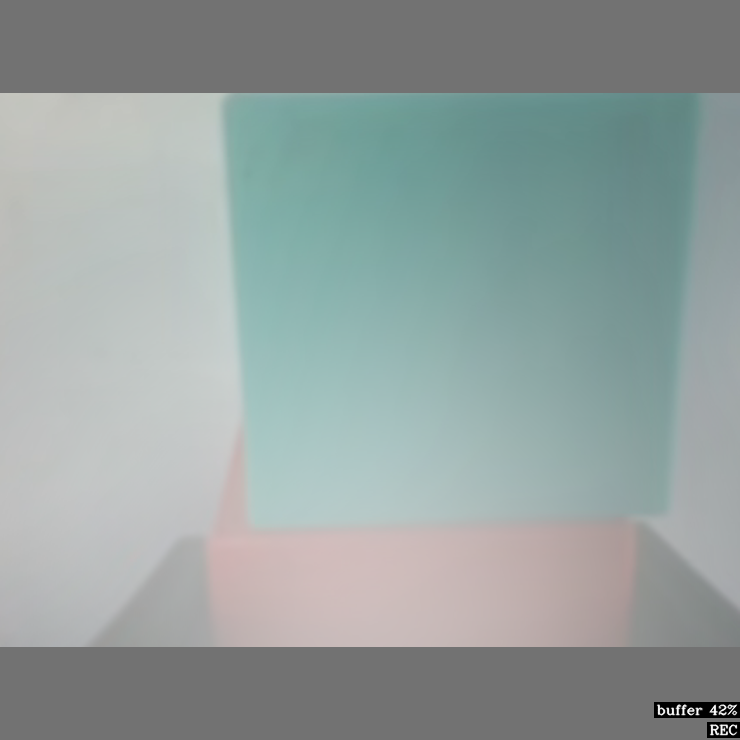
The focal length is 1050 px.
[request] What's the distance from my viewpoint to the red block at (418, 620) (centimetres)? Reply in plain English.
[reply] The depth is 10.6 cm.
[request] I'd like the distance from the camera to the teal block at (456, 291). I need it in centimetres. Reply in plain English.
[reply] Maybe 9.4 cm.
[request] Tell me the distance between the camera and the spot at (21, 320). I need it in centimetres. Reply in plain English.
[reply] 12.5 cm or so.
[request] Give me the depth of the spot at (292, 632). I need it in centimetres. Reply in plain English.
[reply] I'd say 10.6 cm.
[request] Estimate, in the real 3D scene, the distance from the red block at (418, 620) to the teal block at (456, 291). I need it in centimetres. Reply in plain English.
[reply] The distance is about 3.4 cm.
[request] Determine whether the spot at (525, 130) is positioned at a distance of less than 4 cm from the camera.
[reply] Nope
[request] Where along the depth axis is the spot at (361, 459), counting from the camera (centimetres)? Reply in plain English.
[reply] 10.0 cm from the camera.
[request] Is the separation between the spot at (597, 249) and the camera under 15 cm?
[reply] Yep
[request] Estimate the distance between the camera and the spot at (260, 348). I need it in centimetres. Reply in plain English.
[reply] Around 9.6 cm.
